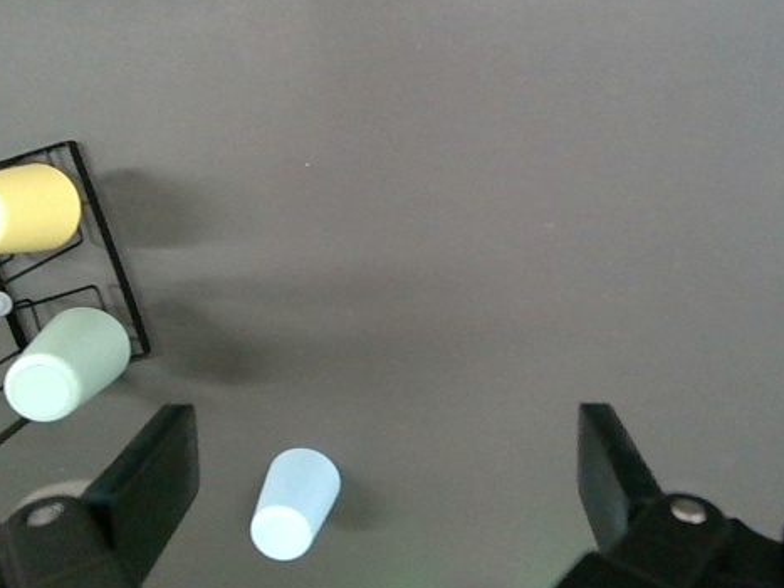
1. Can the hand, opened 12 cm, get around the blue cup seen at 296,503? (Y/N)
Y
2. Figure out the length of the blue cup seen at 296,503. Tell me briefly.
I'd put the blue cup seen at 296,503 at 10.9 cm.
3. camera to the blue cup seen at 296,503 distance pls
Tell me briefly.
It's about 59.2 cm away.
4. Please compute the straight-line distance between the holder seen at 106,242 and the blue cup seen at 296,503. Tell me briefly.
I get 30.7 cm.
